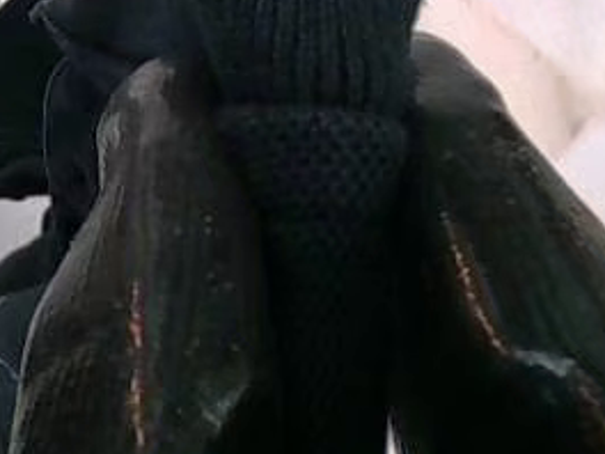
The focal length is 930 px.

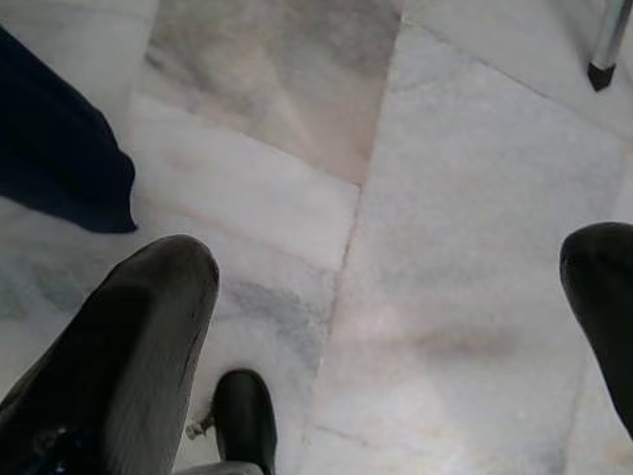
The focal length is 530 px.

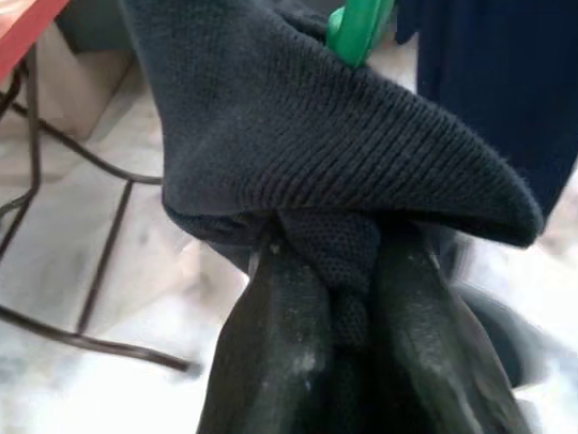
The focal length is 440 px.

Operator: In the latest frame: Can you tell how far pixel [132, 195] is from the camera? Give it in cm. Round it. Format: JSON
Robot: {"answer_cm": 119}
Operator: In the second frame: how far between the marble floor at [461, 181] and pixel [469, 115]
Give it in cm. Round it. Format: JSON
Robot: {"answer_cm": 9}
